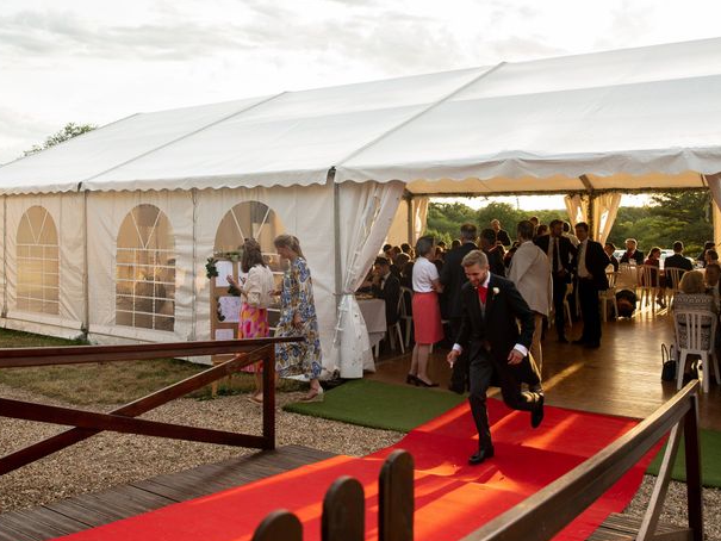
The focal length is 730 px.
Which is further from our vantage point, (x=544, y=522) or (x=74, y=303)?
(x=74, y=303)

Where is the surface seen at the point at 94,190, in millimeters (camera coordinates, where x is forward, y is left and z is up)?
(10802, 3931, 1190)

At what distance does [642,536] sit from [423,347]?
517cm

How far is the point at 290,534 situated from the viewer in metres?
1.27

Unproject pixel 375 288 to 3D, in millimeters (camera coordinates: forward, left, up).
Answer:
(10001, -213, -253)

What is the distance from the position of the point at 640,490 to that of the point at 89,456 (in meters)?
4.11

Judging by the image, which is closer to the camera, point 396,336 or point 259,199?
point 259,199

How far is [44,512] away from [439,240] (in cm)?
1713

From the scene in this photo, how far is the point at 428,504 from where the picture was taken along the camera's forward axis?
4380 mm

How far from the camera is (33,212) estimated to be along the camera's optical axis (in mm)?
12540

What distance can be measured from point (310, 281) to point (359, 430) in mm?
1607

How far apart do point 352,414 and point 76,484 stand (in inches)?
102

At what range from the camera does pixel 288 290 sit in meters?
7.17

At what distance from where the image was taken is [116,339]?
10795mm

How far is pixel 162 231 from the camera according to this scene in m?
10.4

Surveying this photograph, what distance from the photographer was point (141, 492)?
450 cm

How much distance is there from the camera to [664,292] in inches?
583

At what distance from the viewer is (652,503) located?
2886 millimetres

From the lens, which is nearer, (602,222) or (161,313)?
(161,313)

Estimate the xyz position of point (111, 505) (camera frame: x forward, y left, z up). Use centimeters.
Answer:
(427, 145, -137)

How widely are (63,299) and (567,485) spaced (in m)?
11.2

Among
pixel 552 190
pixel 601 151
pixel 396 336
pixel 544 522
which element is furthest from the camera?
pixel 552 190

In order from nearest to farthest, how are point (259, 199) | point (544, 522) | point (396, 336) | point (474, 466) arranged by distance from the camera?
1. point (544, 522)
2. point (474, 466)
3. point (259, 199)
4. point (396, 336)
